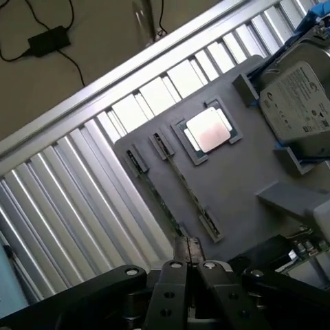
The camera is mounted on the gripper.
* **the loose processor chip at (207, 129) → the ram at (159, 201) length:** 4.0 in
* **the ram at (159, 201) range from camera:** 12.9 in
* **pixel (140, 220) observed depth:** 13.3 in
* **true distance the grey holder at (247, 179) to pixel (208, 142):** 2.6 in
